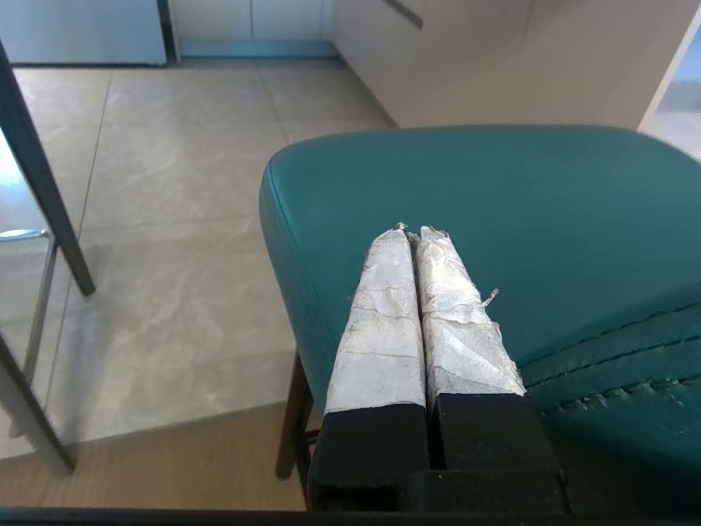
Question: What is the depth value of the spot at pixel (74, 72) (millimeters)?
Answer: Roughly 2026 mm.

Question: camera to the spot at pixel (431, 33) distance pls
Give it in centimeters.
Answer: Roughly 134.7 cm.

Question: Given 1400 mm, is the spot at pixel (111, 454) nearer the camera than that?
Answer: Yes.

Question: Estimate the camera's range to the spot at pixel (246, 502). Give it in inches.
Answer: Roughly 30.9 in.

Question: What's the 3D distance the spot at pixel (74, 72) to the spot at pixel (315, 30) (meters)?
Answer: Roughly 1.073 m.

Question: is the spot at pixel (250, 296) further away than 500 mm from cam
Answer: Yes.

